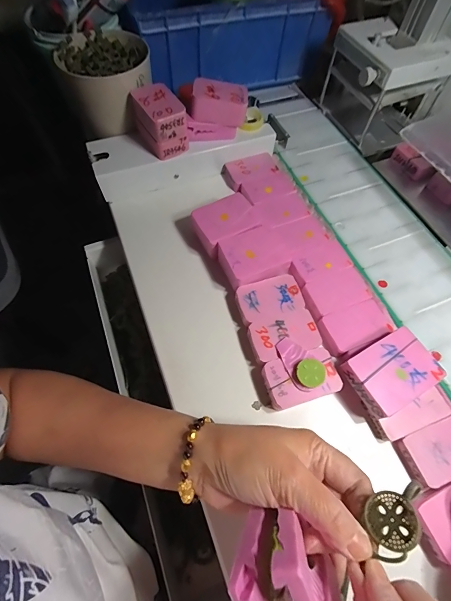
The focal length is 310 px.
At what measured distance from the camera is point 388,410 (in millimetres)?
272

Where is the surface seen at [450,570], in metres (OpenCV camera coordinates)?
(0.182, 0.219, 0.247)

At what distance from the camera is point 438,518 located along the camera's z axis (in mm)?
251

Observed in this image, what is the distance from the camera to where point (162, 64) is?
1.556ft

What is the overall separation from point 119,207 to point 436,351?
1.434ft

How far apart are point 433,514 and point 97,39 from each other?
648 millimetres

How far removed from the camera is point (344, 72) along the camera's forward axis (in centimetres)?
47.7

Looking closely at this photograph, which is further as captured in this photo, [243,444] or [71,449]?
[71,449]

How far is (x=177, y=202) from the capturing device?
0.46 m

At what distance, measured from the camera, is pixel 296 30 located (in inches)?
19.62

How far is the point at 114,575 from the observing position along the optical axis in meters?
0.25

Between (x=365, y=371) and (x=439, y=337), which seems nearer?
(x=365, y=371)

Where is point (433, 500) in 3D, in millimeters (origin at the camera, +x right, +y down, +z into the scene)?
(176, 169, 258)

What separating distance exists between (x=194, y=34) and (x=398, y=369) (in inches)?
20.91

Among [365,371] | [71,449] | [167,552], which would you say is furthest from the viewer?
[167,552]

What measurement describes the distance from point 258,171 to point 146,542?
1.538 feet

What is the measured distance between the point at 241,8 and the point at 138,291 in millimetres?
438

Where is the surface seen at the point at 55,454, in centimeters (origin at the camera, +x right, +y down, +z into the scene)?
(-14.4, 13.0, 25.9)

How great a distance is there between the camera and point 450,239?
0.41 metres

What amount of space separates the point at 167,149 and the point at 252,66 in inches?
10.93

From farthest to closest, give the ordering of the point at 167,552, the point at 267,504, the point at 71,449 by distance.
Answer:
the point at 167,552
the point at 71,449
the point at 267,504

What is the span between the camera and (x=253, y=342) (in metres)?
0.32

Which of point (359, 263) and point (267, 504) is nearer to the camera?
point (267, 504)
